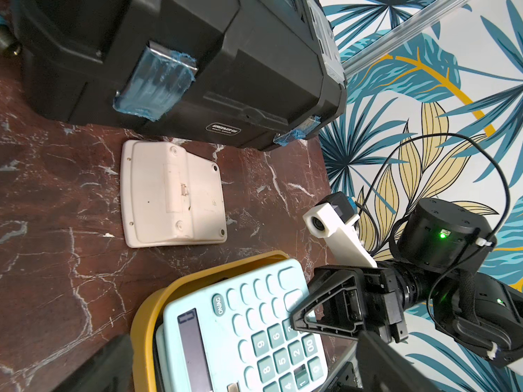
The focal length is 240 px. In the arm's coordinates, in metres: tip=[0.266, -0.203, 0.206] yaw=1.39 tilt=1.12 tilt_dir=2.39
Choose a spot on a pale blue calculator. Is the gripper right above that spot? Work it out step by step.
Pale blue calculator: pixel (241, 365)
Where the gripper would land: (86, 328)
Gap right in the picture ≈ 0.096 m
Gap up in the picture ≈ -0.028 m
Picture right, in the arm's axes = (cos(yaw), sin(yaw)) = (cos(1.39), sin(1.39)) = (0.180, 0.984)
Picture up, in the arm's axes = (-sin(yaw), cos(yaw)) = (-0.984, 0.180)
Move = gap right × picture right + gap up × picture up = 0.096 × (0.180, 0.984) + (-0.028) × (-0.984, 0.180) = (0.045, 0.089) m
Target = tip + move = (0.266, -0.203) + (0.045, 0.089) = (0.311, -0.114) m
Distance to move = √(0.045² + 0.089²) = 0.100 m
Lined up (within 0.02 m)? 0.100 ≥ 0.02, so no
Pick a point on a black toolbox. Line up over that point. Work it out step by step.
Black toolbox: pixel (266, 86)
Where the gripper would land: (86, 328)
Gap right in the picture ≈ 0.081 m
Gap up in the picture ≈ 0.228 m
Picture right, in the arm's axes = (cos(yaw), sin(yaw)) = (cos(1.39), sin(1.39)) = (0.180, 0.984)
Picture up, in the arm's axes = (-sin(yaw), cos(yaw)) = (-0.984, 0.180)
Move = gap right × picture right + gap up × picture up = 0.081 × (0.180, 0.984) + 0.228 × (-0.984, 0.180) = (-0.210, 0.121) m
Target = tip + move = (0.266, -0.203) + (-0.210, 0.121) = (0.056, -0.082) m
Distance to move = √((-0.210)² + 0.121²) = 0.242 m
Lined up before moving (within 0.02 m)? 0.242 ≥ 0.02, so no
